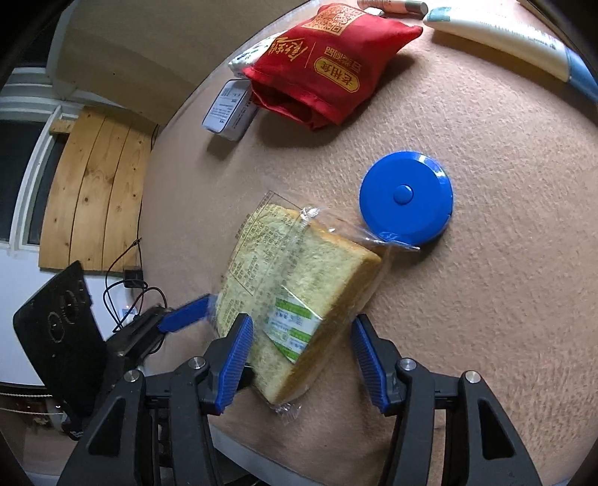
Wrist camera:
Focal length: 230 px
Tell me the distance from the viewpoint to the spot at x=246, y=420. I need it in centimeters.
18.8

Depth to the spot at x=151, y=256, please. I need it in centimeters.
38.3

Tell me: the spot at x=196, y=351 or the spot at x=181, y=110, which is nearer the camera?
spot at x=196, y=351

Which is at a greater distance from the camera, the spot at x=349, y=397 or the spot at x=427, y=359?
spot at x=349, y=397

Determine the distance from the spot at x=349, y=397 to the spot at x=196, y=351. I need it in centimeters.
20.1

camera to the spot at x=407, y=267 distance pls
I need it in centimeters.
11.2

